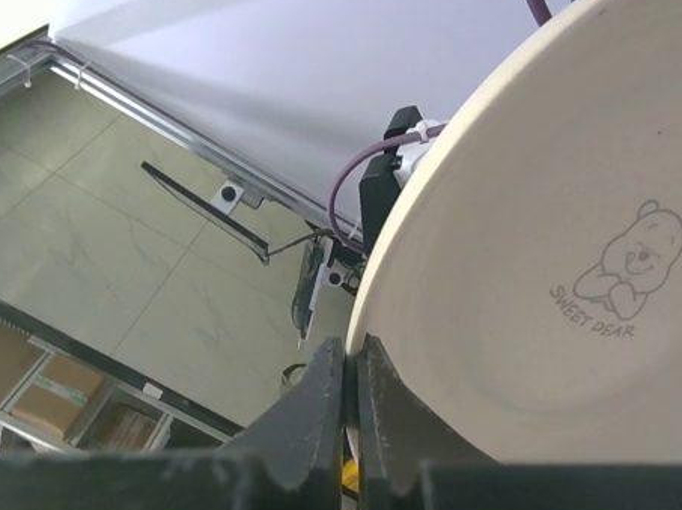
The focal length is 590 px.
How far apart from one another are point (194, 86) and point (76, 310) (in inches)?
89.56

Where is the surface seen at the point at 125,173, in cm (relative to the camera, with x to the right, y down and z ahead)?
(-123.4, -46.5, 341.8)

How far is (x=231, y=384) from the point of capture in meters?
2.955

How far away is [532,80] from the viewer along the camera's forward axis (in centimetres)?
11.7

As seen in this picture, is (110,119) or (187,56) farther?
(110,119)

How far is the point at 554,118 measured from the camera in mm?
135

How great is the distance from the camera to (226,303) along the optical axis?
320.8 cm

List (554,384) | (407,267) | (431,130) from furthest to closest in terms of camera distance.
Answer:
(431,130), (554,384), (407,267)

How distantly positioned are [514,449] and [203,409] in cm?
283.0

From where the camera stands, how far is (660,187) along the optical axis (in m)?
0.158

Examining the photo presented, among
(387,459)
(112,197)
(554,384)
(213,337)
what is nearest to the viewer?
(387,459)

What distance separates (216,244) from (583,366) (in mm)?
3299

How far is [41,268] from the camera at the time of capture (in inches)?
114.51

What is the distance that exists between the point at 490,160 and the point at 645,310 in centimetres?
8.8

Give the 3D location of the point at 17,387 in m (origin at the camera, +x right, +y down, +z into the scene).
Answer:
(-1.432, 0.587, 2.605)

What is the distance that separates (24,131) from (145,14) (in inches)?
114.32

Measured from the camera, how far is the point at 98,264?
304.3cm

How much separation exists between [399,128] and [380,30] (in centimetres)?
33.9

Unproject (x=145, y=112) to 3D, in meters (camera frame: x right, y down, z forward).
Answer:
(-0.307, -0.224, 0.937)

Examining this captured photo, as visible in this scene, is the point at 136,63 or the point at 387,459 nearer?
the point at 387,459

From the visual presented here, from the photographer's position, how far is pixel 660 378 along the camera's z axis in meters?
0.196

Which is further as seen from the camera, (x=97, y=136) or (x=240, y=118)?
(x=97, y=136)

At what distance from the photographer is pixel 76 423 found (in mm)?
2631
